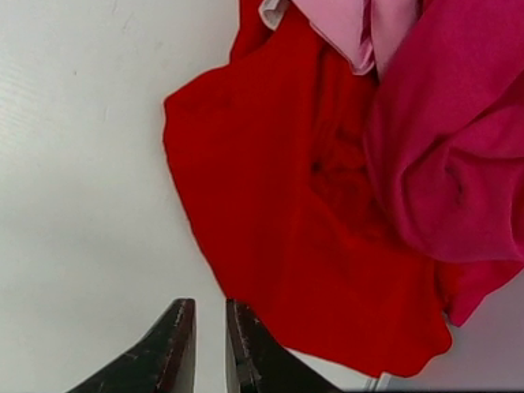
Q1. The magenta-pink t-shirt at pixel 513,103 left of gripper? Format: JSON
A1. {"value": false}

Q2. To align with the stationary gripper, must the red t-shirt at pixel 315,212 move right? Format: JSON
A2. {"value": false}

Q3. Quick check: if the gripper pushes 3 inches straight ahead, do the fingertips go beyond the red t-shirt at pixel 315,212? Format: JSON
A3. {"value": false}

